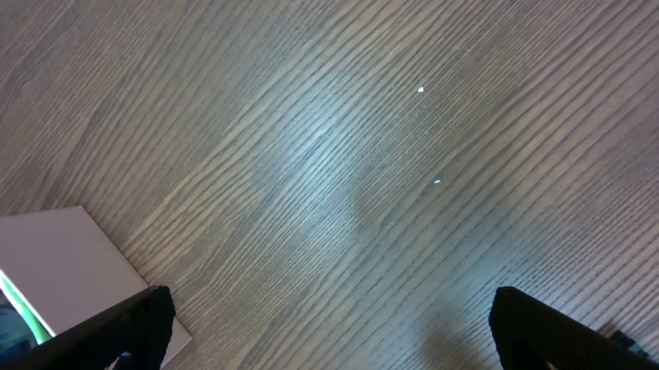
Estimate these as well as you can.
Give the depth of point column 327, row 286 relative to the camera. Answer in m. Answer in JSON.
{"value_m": 0.32}
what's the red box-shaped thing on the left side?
the boxy thing on the left is actually white or light grey, with a bit of green on it, not red.
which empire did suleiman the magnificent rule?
he ruled the ottoman empire in the 1500s.
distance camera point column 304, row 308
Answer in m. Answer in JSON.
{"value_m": 0.32}
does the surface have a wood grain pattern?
yes, it does
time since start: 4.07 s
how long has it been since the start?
4.07 s
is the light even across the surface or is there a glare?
there's a soft glare near the middle
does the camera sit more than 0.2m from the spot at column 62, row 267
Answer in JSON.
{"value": true}
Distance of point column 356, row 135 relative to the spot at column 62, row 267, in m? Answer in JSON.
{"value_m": 0.28}
